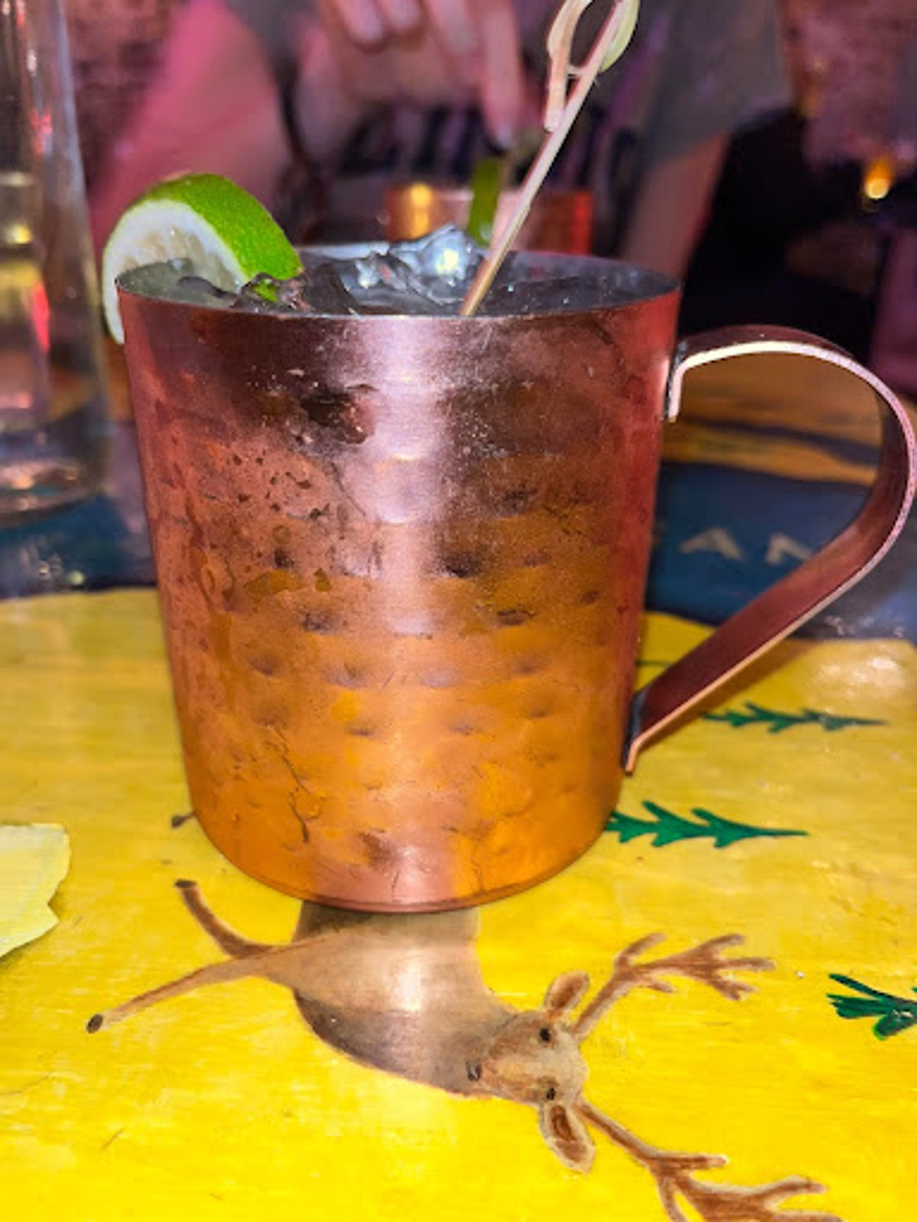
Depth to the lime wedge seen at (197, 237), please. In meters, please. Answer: 0.274m
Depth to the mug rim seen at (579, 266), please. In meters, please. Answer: 0.301m
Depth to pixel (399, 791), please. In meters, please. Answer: 0.258m
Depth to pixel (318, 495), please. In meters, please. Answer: 0.243m
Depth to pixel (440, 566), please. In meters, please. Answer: 0.246m
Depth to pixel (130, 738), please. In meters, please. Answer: 0.320m
